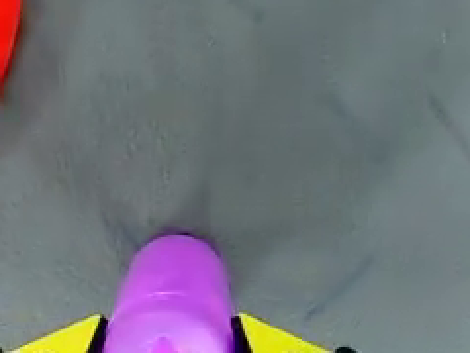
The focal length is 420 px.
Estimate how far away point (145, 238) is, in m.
0.141
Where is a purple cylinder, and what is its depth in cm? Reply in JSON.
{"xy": [171, 336], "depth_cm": 9.2}
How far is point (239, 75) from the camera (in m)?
0.136
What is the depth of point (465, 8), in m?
0.130
